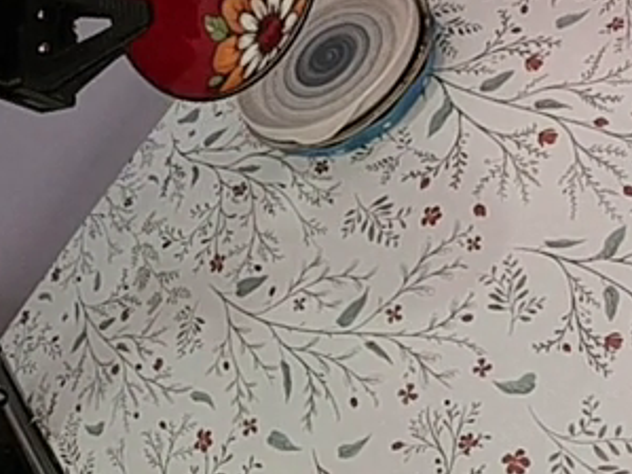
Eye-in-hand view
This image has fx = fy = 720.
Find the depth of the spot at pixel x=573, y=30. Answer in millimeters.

Roughly 536 millimeters.

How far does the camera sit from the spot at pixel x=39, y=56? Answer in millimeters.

Roughly 381 millimeters.

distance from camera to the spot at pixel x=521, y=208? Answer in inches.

Roughly 19.4 inches.

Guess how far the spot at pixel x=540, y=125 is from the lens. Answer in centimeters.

Roughly 51.6 centimeters.

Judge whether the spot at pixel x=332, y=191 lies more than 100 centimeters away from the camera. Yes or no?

No.

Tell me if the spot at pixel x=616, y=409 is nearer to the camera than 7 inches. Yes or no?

No.

